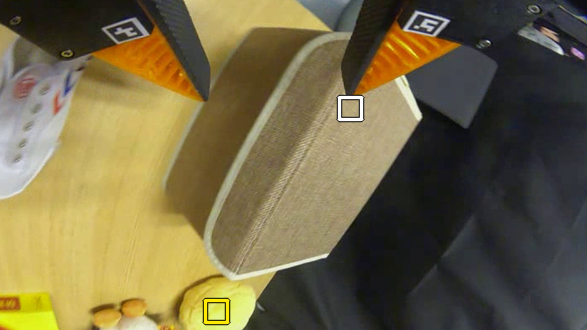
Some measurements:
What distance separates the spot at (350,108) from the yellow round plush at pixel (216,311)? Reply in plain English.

I get 45.9 cm.

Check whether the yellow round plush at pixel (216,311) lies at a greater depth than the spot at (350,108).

yes

